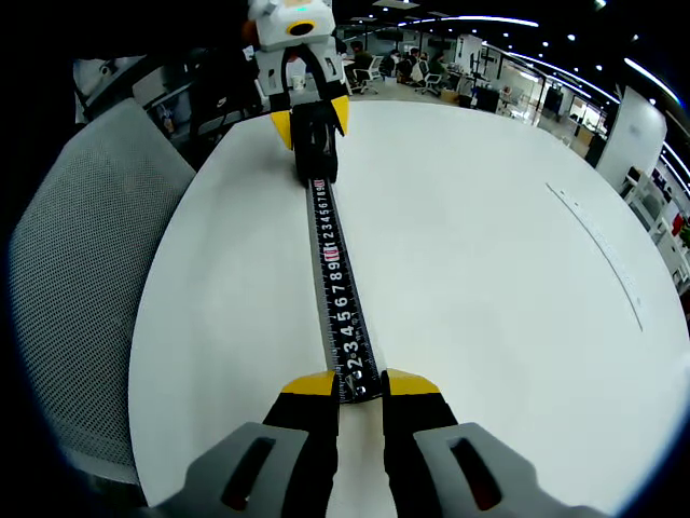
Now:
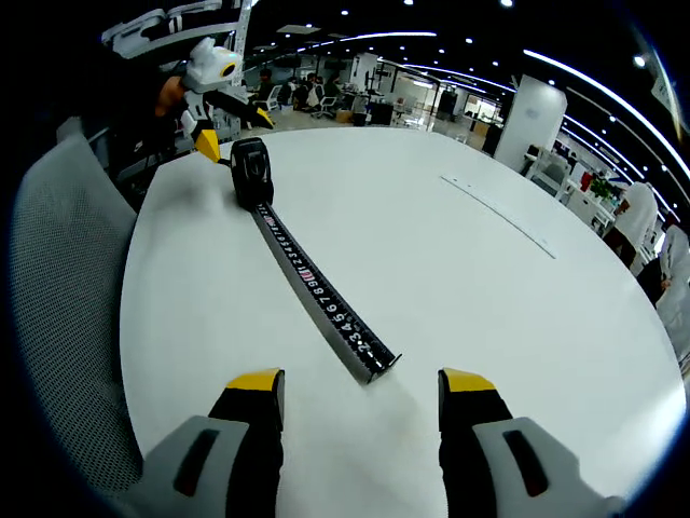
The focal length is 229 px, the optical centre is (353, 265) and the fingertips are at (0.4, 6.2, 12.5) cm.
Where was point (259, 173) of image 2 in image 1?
[317, 143]
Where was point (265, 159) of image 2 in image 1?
[328, 128]
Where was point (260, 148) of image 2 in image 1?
[322, 116]
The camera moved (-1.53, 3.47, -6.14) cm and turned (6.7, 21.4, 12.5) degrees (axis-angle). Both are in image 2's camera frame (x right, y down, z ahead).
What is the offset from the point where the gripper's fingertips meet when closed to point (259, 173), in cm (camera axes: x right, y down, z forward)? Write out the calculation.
Match in image 1: (317, 143)
Lens distortion: too large to triangulate
Depth by eye: about 25.1 cm
Right of the camera: about -11.7 cm
Down from the camera: about -11.5 cm
Offset = (right, down, depth) - fingertips = (-11.7, -11.5, 25.1) - (0.4, 6.2, 12.5) = (-12.1, -17.7, 12.6) cm
Between the fingers? no
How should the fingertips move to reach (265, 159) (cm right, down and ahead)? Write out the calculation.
Match in image 1: (328, 128)
Lens distortion: too large to triangulate
Depth by eye: about 25.0 cm
Right of the camera: about -11.0 cm
Down from the camera: about -13.3 cm
Offset = (right, down, depth) - fingertips = (-11.0, -13.3, 25.0) - (0.4, 6.2, 12.5) = (-11.4, -19.5, 12.5) cm
Between the fingers? no
